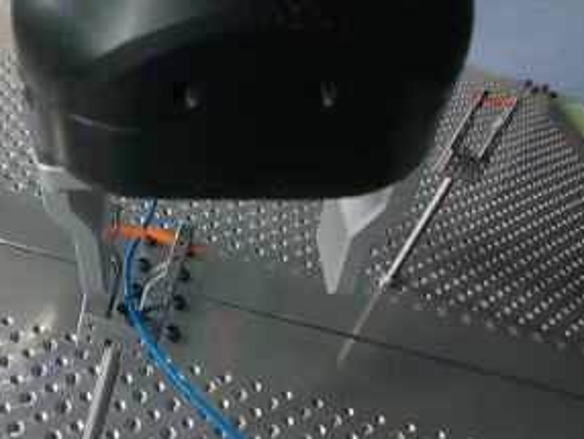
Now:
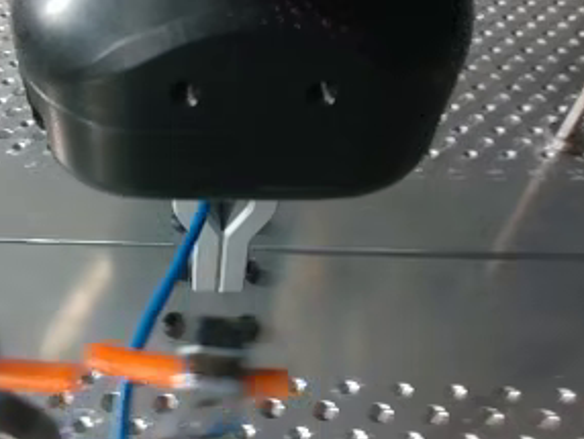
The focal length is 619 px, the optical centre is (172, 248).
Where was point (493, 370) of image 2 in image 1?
[311, 389]
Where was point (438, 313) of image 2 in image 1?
[287, 352]
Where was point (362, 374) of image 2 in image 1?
[237, 374]
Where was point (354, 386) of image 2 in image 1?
[228, 379]
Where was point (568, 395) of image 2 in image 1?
[351, 411]
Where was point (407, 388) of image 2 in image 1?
[259, 386]
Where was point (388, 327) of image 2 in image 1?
[257, 353]
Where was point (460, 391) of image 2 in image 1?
[289, 394]
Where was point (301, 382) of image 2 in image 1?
[197, 369]
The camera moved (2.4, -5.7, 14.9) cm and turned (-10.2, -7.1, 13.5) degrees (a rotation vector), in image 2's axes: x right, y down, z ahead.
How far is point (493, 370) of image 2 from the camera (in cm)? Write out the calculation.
Same point in image 1: (311, 389)
Lens distortion: small
Without the rotation = (311, 389) rotated by (10.2, 7.1, -13.5) degrees = (407, 235)
Disparity in y = 235 − 370 = -135 px
Pixels from centre = 235 − 248 = -13 px
Depth = (focal length × move down − pixels from centre × move ahead) ÷ disparity = (619 × (-5.7) − (-13) × 14.9) ÷ (-135) = (-3528.3 − (-193.7)) ÷ (-135) = -3334.6 ÷ (-135) = 24.7 cm
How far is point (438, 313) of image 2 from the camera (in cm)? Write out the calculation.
Same point in image 1: (287, 352)
Lens distortion: small
Without the rotation = (287, 352) rotated by (10.2, 7.1, -13.5) degrees = (375, 204)
Disparity in y = 204 − 313 = -109 px
Pixels from centre = 204 − 248 = -44 px
Depth = (focal length × move down − pixels from centre × move ahead) ÷ disparity = (619 × (-5.7) − (-44) × 14.9) ÷ (-109) = (-3528.3 − (-655.6)) ÷ (-109) = -2872.7 ÷ (-109) = 26.4 cm
